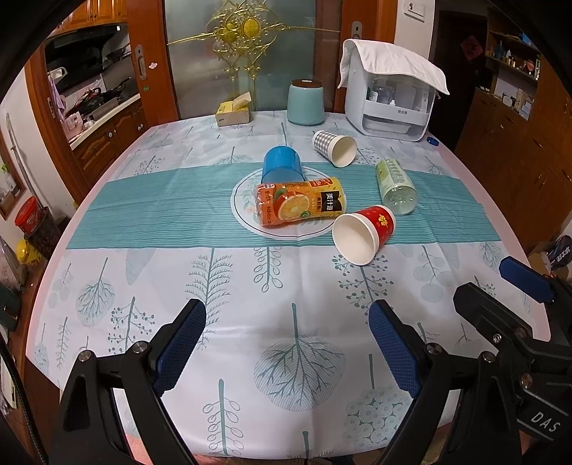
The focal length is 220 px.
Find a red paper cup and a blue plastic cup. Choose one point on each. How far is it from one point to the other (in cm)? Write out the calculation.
Red paper cup: pixel (360, 233), depth ≈ 26.9 cm
Blue plastic cup: pixel (281, 165), depth ≈ 33.3 cm
Offset across the image ≈ 15.0 cm
Depth offset = 33.3 − 26.9 = 6.4 cm
Distance = √(offset across the image² + depth offset²) = √(15.0² + 6.4²) = 16.3 cm
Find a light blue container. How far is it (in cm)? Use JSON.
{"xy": [304, 110], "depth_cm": 53.9}
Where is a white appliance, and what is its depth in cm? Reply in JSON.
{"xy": [394, 86], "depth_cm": 43.3}
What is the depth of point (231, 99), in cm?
66.4
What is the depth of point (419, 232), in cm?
33.0
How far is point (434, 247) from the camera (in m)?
0.310
